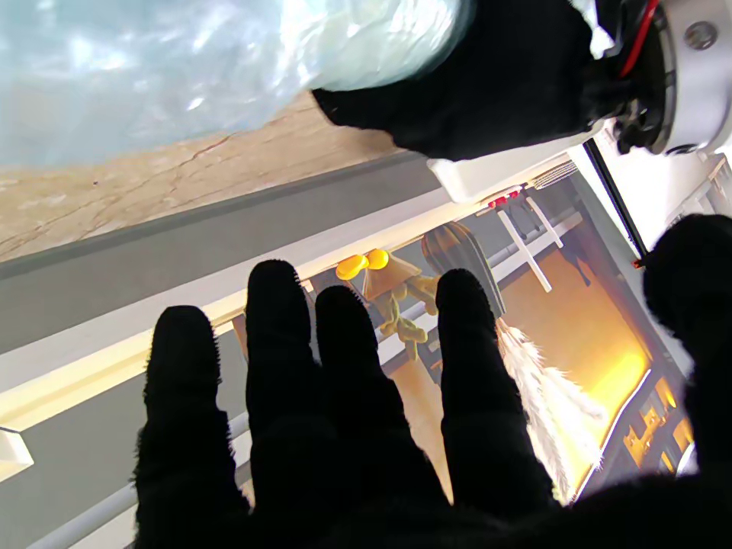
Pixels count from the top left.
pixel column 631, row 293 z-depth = 101.4 cm
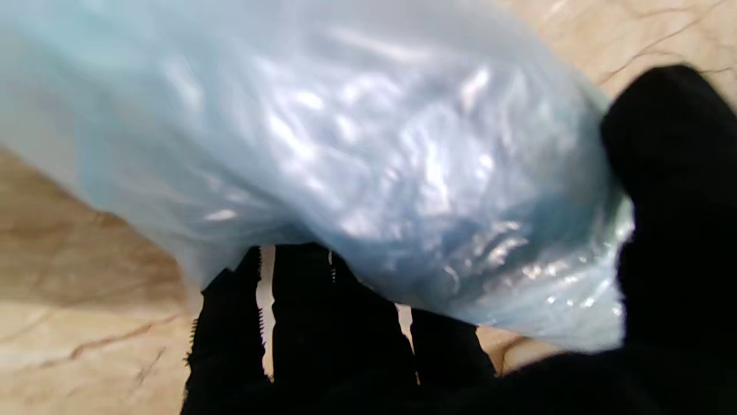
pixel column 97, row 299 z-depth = 13.0 cm
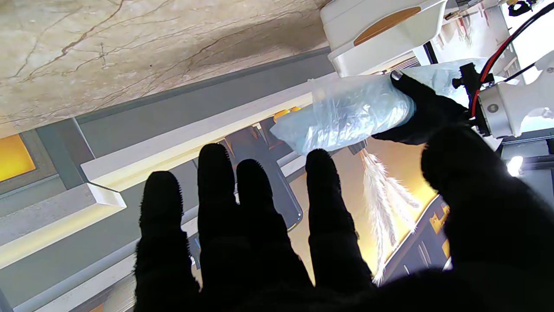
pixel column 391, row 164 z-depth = 79.2 cm
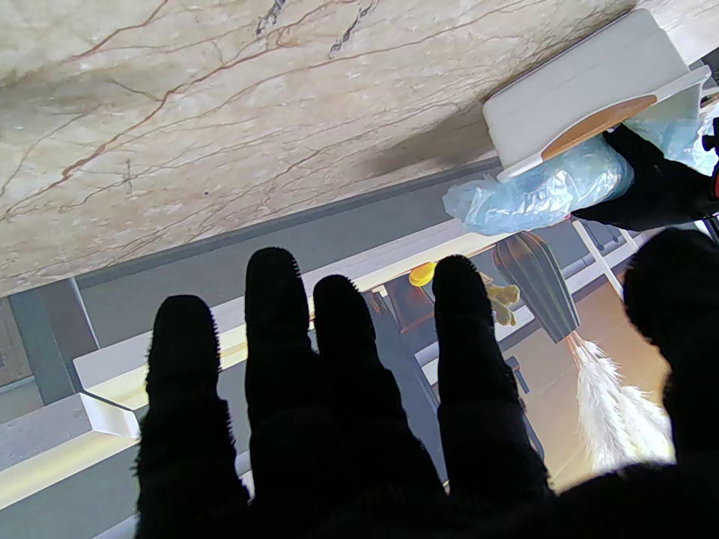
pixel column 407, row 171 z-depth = 60.4 cm
